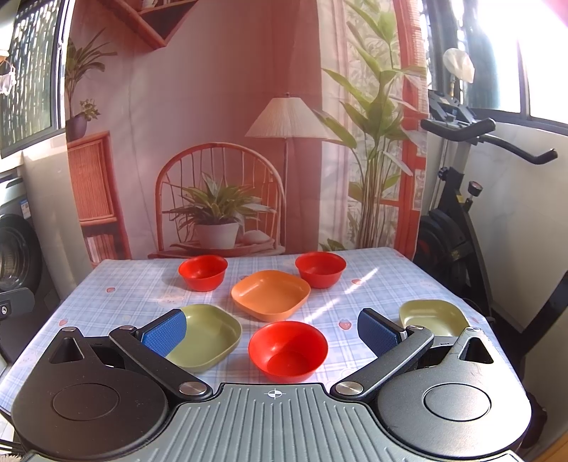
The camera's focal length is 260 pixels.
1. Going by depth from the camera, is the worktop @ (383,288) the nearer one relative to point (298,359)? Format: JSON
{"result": false}
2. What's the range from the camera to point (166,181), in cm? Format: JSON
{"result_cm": 75}
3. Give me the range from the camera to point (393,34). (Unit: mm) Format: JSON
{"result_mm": 583}
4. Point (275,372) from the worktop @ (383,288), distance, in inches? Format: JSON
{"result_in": 13}
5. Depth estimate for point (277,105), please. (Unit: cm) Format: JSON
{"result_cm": 68}
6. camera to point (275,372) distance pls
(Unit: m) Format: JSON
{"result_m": 0.38}
